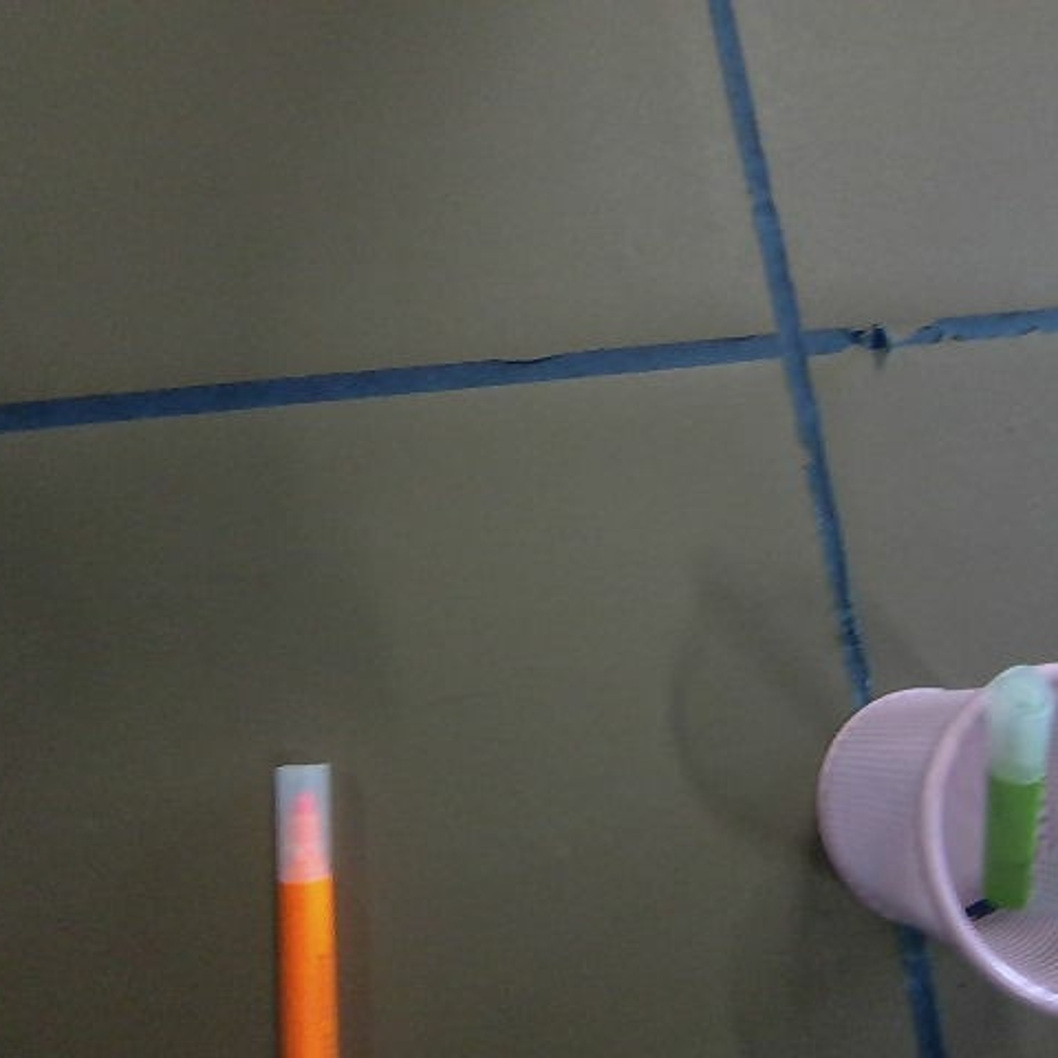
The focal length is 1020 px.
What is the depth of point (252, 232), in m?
0.368
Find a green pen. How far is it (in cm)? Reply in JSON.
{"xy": [1010, 794], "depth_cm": 28.5}
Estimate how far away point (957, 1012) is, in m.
0.348
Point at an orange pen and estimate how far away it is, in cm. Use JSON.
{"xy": [309, 955], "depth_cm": 31.9}
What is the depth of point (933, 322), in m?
0.397
